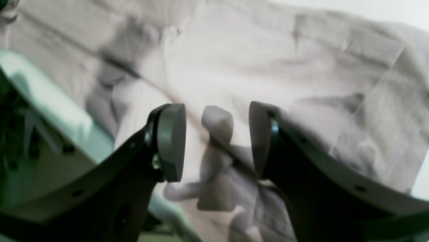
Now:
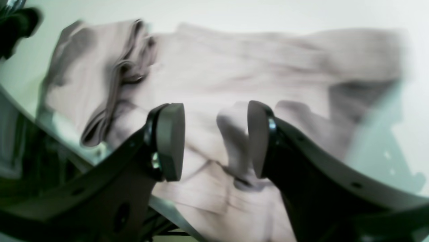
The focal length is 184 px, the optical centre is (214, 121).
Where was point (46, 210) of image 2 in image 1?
on the gripper
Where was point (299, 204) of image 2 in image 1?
on the gripper
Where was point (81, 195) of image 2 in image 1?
on the gripper
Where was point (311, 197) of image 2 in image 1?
on the gripper
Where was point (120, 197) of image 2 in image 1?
on the gripper
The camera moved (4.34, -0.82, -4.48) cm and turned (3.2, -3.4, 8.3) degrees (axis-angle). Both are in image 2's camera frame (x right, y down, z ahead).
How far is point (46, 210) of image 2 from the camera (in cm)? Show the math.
Same point in image 1: it moves with the camera, so can't triangulate
Depth by eye ≈ 4.6 cm
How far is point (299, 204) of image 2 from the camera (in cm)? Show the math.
Same point in image 1: it moves with the camera, so can't triangulate
Depth by eye ≈ 7.3 cm
